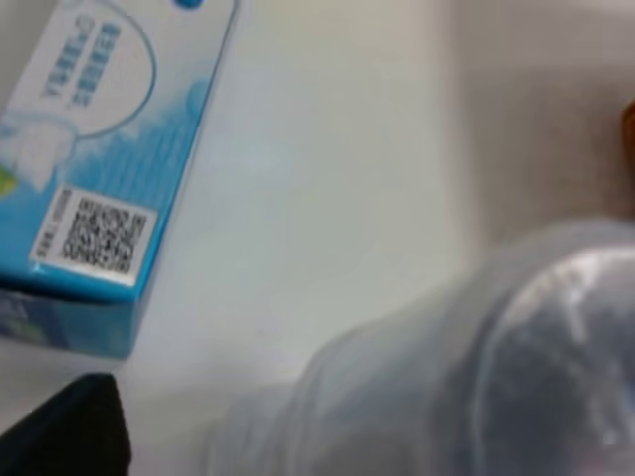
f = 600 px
Input: Estimate the distance from the camera to the spot at [138, 226]. Use a full sentence.
Output: The camera sees the spot at [138, 226] at a depth of 5.1 inches.
Input: depth of the spot at [584, 147]
Use a full sentence.
Output: The estimated depth of the spot at [584, 147] from the camera is 10.4 inches.
Input: Checking: how far is the spot at [128, 80] from my camera right now? Use a full sentence.
Output: The spot at [128, 80] appears at a camera distance of 5.7 inches.
Input: Can you tell me whether the spot at [233, 287] or the spot at [105, 234] is closer to the camera? Use a full sentence.
Output: In the comparison between the spot at [233, 287] and the spot at [105, 234], the closer to the camera is the spot at [105, 234].
